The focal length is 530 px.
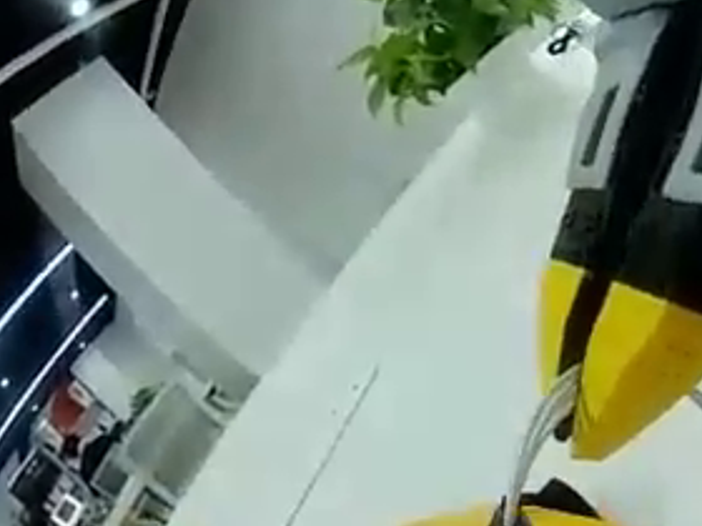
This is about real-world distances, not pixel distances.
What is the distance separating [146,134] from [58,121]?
19.09 inches

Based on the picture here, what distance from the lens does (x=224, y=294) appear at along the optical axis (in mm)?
2408

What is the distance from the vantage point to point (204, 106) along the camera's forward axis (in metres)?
3.109

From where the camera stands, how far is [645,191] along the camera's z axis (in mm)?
125

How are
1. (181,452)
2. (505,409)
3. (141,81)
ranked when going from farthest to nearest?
(141,81)
(181,452)
(505,409)

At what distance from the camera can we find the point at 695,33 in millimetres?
109

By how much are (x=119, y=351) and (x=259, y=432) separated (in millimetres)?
4085

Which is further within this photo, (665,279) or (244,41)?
(244,41)

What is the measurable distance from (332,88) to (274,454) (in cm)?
223.6

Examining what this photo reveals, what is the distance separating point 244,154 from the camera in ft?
10.465

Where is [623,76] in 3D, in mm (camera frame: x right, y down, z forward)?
(78, -57, 135)

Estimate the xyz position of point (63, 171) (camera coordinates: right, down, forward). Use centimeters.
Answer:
(-140.4, -41.5, 223.8)

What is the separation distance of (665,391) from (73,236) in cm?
285.2

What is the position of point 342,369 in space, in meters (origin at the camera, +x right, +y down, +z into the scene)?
(-0.012, 0.120, 0.595)

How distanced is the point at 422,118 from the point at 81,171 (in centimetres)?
166.4

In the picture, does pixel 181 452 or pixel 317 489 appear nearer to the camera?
pixel 317 489

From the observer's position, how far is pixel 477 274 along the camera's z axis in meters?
0.446

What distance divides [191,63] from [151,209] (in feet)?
3.474

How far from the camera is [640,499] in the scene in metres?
0.153

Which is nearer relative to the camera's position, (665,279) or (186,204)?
(665,279)

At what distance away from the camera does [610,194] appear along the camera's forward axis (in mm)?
129

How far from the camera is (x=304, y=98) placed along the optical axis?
267.2 centimetres

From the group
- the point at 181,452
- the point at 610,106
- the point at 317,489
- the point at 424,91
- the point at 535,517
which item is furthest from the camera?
the point at 181,452
